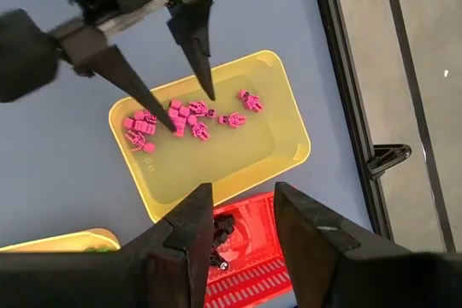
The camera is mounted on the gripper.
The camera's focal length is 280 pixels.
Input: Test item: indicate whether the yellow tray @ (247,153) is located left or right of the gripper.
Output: right
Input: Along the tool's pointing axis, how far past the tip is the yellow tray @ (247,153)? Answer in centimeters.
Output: 23.5
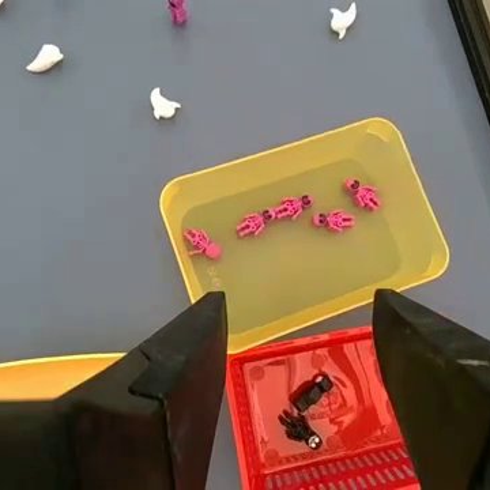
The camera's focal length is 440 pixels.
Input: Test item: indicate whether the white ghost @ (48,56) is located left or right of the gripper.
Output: left
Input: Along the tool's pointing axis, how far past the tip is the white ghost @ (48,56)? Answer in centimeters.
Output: 31.2
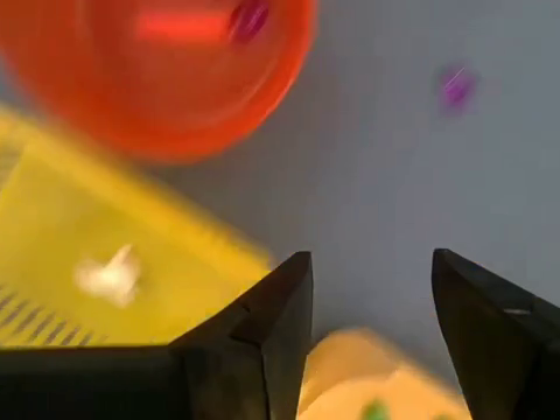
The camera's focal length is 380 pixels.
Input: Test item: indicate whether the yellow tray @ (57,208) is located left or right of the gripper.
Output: left
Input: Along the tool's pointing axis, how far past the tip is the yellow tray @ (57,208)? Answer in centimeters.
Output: 8.2
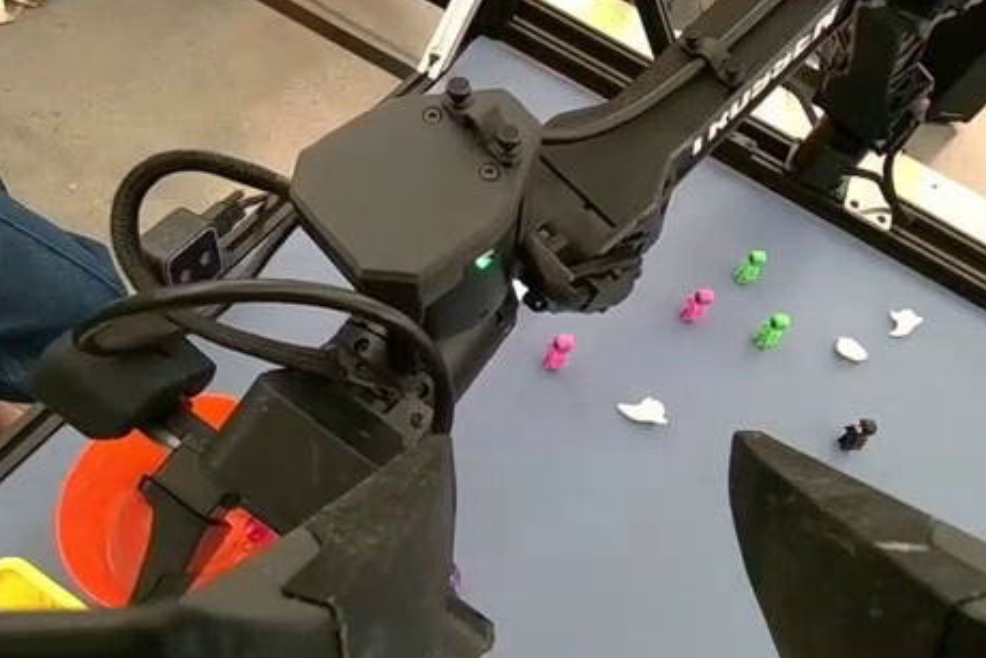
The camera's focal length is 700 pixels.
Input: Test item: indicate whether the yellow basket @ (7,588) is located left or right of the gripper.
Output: left
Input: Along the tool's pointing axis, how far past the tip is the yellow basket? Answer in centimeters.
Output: 14.9
